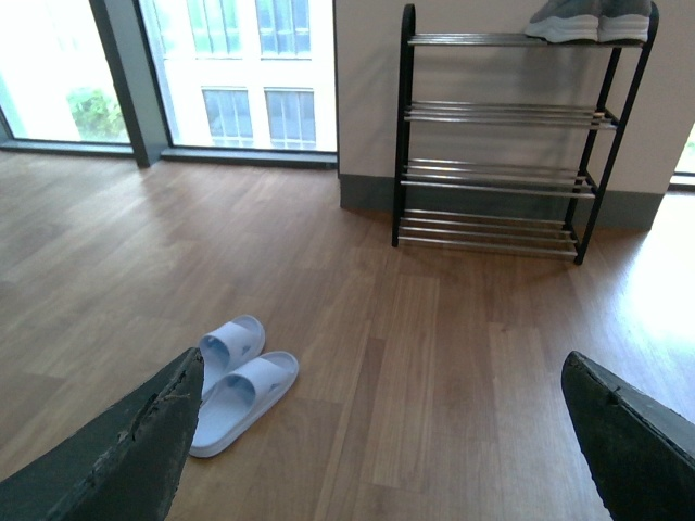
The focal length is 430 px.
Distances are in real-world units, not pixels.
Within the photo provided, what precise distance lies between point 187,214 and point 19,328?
57.7 centimetres

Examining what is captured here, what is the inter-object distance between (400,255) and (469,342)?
1.173 ft

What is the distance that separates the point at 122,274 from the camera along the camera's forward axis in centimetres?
108.6

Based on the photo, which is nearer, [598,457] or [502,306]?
[598,457]

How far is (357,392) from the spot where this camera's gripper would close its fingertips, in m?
0.701

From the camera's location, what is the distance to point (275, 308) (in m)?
0.965

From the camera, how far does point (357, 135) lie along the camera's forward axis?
4.029 feet

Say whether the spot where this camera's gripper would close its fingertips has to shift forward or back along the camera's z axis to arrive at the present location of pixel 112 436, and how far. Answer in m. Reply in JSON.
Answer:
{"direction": "back", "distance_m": 0.032}

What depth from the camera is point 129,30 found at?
156.8cm

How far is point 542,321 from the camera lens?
3.008 ft

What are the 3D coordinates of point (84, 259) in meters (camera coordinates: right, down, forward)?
(-0.700, -0.015, 1.139)

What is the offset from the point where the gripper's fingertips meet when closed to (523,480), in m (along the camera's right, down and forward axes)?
(0.252, 0.295, 0.533)

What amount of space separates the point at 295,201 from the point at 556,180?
0.800 m

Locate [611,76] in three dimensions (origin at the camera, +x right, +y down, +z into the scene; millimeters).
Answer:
(623, -447, 1010)

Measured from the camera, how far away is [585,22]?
0.772 metres

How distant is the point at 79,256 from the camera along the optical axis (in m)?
1.155

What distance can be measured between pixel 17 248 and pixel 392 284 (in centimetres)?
104.1

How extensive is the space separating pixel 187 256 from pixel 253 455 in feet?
2.105

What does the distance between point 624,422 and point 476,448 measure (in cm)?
66.7

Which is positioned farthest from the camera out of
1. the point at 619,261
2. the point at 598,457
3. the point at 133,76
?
the point at 133,76

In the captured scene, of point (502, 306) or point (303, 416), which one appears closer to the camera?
point (303, 416)

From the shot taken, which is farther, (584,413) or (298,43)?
(298,43)

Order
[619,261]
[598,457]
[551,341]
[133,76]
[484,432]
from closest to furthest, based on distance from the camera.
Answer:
1. [598,457]
2. [484,432]
3. [551,341]
4. [619,261]
5. [133,76]

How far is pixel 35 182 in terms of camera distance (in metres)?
1.587

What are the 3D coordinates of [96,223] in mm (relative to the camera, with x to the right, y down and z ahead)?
(-774, -131, 1321)

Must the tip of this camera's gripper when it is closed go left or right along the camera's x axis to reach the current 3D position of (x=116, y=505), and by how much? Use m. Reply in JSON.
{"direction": "left", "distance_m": 0.044}

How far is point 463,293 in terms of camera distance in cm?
101.0
